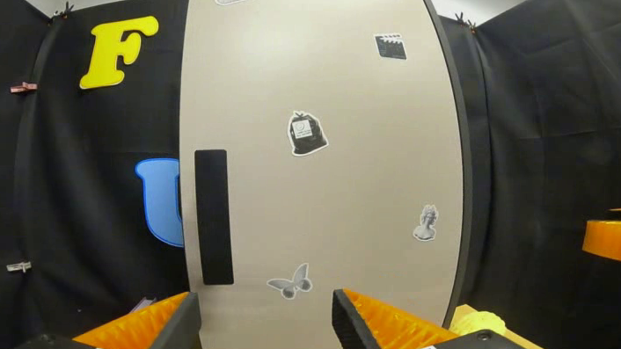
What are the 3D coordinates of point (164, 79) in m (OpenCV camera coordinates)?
(-0.444, -0.335, 0.737)

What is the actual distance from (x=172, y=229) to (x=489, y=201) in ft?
3.612

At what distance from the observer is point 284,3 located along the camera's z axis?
276 millimetres

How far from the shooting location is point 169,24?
743 millimetres

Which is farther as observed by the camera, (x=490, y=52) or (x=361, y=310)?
(x=490, y=52)

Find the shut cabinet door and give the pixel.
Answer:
[319, 176]

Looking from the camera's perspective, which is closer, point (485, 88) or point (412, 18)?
point (412, 18)

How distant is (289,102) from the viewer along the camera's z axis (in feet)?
0.900

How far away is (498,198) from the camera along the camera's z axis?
35.66 inches

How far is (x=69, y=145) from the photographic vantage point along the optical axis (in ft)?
2.147

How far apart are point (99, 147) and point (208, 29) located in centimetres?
70.0

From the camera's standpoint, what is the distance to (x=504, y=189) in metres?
0.899

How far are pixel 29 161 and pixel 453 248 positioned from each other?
1157 millimetres

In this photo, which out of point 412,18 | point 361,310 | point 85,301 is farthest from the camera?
point 85,301

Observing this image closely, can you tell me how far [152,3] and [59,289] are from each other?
1268 millimetres

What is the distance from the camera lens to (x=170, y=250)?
0.724m

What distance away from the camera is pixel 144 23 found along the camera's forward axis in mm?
721

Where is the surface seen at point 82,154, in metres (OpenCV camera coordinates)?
(-0.715, -0.065, 0.674)
